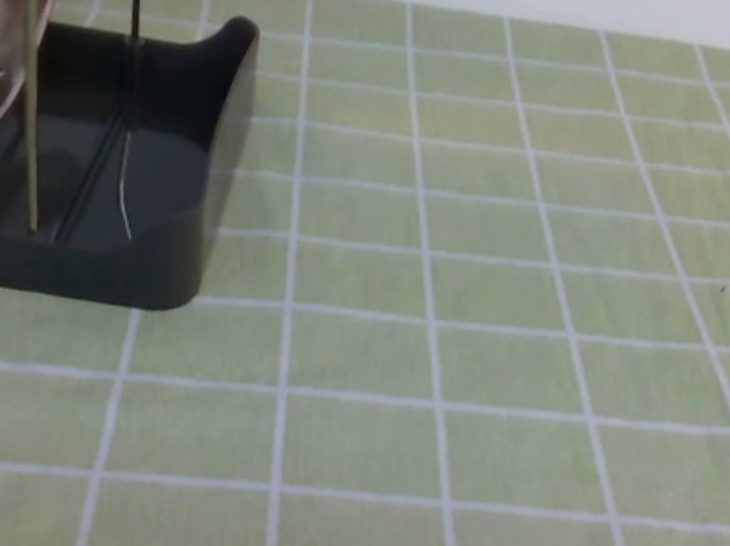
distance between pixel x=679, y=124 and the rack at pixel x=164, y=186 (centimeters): 25.6
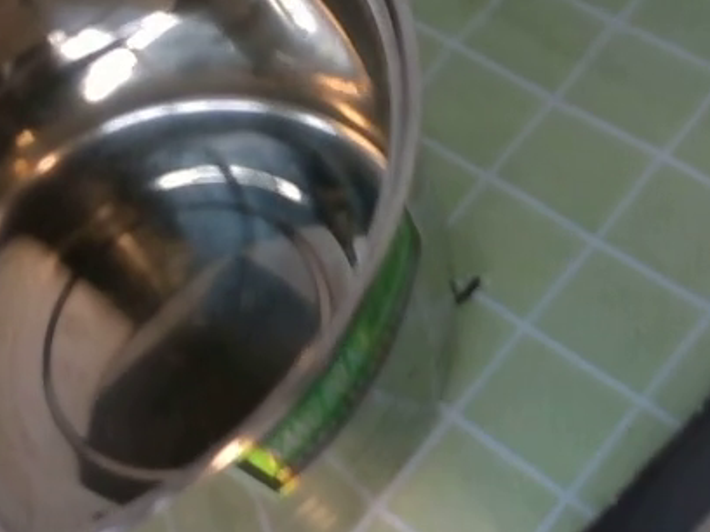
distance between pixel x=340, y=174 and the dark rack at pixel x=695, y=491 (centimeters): 16.5
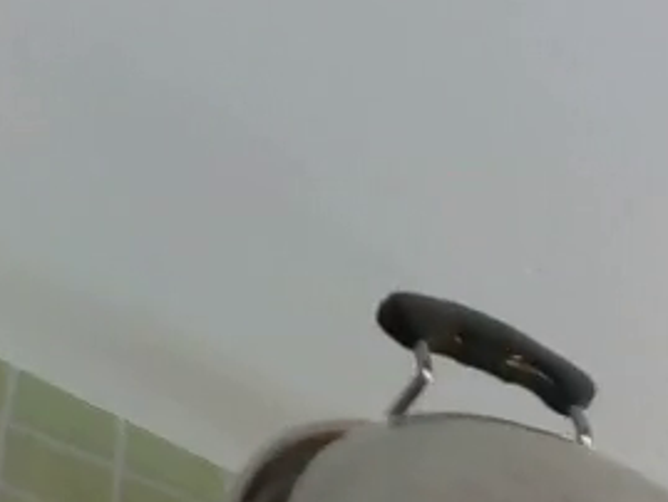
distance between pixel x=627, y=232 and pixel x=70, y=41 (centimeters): 22.7
